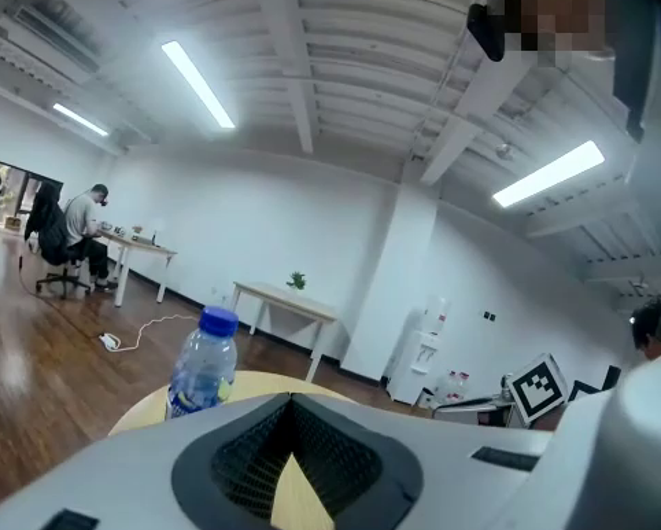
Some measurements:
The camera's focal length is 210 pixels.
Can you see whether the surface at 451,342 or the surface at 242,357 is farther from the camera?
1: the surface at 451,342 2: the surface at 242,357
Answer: 1: the surface at 451,342
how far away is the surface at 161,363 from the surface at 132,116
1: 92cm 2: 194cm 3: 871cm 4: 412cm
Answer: 4: 412cm
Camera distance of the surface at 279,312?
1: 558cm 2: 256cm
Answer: 2: 256cm
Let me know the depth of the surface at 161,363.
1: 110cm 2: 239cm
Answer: 1: 110cm
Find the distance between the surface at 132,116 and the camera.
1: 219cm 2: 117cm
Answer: 1: 219cm
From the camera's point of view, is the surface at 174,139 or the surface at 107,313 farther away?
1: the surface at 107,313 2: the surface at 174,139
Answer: 2: the surface at 174,139
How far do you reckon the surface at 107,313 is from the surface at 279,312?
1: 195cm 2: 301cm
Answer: 1: 195cm
